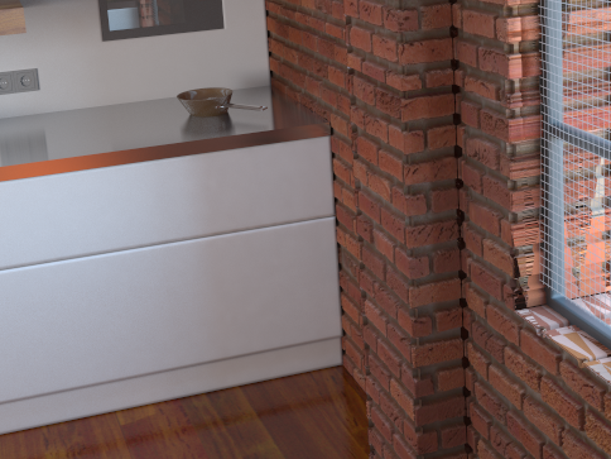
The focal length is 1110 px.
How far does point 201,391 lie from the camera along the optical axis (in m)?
3.78

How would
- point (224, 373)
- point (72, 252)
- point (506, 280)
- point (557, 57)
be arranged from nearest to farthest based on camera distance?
point (557, 57)
point (506, 280)
point (72, 252)
point (224, 373)

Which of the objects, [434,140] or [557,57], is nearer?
[557,57]

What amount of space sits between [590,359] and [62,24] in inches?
96.4

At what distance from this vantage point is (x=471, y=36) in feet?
8.24

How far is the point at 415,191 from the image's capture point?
268cm

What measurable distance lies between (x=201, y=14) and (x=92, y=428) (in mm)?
1530

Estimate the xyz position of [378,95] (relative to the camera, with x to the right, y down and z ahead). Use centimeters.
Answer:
(18, -33, 275)

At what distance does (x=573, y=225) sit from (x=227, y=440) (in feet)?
4.73

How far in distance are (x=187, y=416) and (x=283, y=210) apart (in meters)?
0.72

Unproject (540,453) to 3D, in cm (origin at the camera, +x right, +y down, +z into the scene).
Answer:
(52, 49, 252)

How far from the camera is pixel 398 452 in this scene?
304 cm

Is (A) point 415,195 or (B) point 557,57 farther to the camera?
(A) point 415,195

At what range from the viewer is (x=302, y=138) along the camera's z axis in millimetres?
3603

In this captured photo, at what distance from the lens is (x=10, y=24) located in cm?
329

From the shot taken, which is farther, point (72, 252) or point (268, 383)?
point (268, 383)

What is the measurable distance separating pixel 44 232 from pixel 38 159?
0.22 m

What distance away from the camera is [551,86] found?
2.30m

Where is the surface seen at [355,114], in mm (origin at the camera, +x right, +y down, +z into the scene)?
(133, -305, 2934)

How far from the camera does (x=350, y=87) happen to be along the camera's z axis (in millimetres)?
2944

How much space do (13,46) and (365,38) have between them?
1687 mm

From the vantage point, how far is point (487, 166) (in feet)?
8.26

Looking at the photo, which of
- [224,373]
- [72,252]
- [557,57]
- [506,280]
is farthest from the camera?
[224,373]
